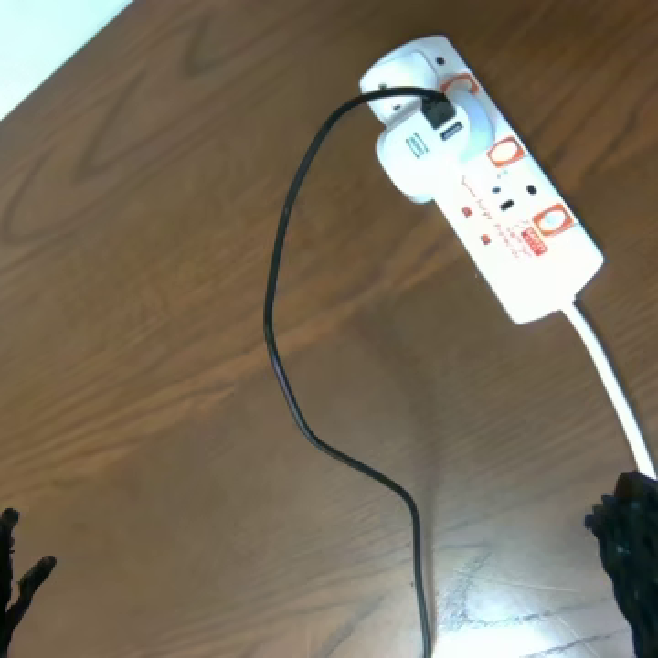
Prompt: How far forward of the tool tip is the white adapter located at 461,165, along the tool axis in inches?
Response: Ignoring sideways offset, the white adapter located at 461,165 is ahead of the fingertips along the gripper's pointing direction by 12.1 inches.

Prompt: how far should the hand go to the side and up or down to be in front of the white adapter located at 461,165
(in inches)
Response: Getting the TCP in line with the white adapter located at 461,165 takes 4.2 inches to the right and 0.4 inches up.

